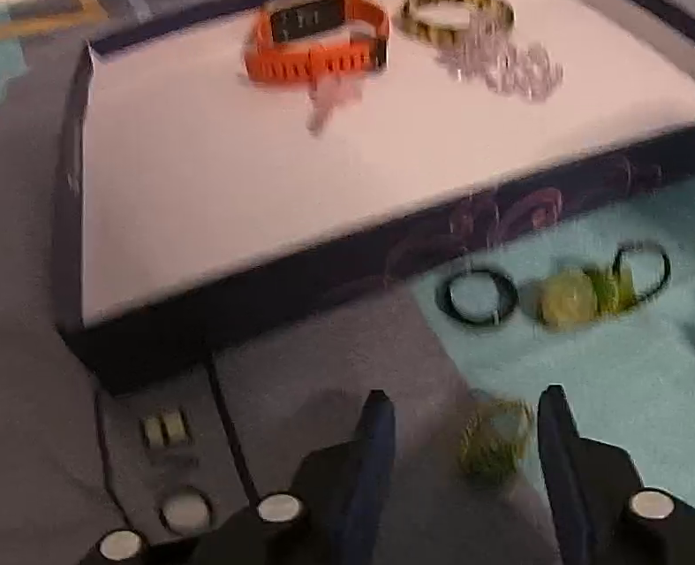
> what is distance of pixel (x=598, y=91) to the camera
I'd estimate 21.9 centimetres.
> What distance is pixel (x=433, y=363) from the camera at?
I'd estimate 14.6 centimetres.
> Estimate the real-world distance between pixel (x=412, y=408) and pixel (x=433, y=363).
roughly 1.5 centimetres
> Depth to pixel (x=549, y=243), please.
16.7 centimetres or so.
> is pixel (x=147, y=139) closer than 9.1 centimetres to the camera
No
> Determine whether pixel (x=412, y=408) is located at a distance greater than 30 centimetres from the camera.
No
